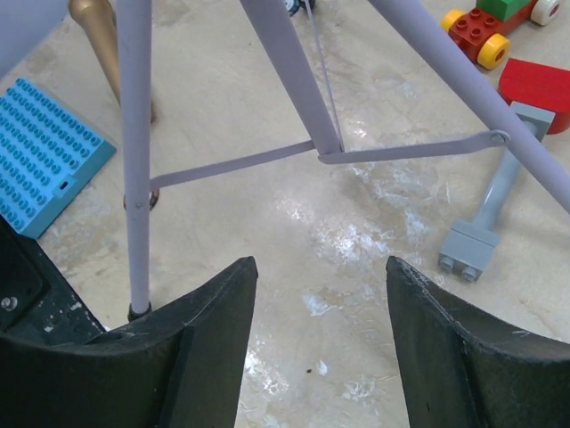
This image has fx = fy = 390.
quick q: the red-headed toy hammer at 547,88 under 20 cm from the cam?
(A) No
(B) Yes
A
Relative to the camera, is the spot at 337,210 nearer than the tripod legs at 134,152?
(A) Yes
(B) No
B
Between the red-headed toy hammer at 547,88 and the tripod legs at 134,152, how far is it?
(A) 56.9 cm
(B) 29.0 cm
B
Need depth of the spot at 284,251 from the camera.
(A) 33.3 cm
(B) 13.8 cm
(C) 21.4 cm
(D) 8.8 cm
A
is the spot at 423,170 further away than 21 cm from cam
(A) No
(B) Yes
B
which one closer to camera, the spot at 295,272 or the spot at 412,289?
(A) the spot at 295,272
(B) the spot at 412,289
B
